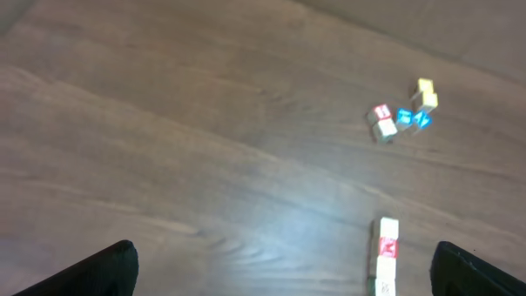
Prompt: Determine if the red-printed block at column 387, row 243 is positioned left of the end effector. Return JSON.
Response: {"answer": false}

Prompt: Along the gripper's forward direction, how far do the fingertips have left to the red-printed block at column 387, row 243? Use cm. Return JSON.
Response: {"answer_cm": 27.7}

